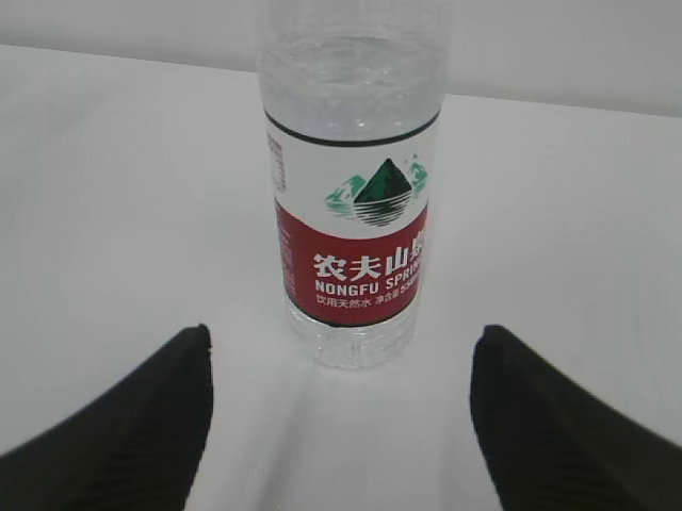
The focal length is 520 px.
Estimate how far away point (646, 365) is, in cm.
24.5
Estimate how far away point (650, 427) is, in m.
0.222
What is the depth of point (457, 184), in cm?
35.6
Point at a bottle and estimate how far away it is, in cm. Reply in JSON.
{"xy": [352, 69], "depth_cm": 15.4}
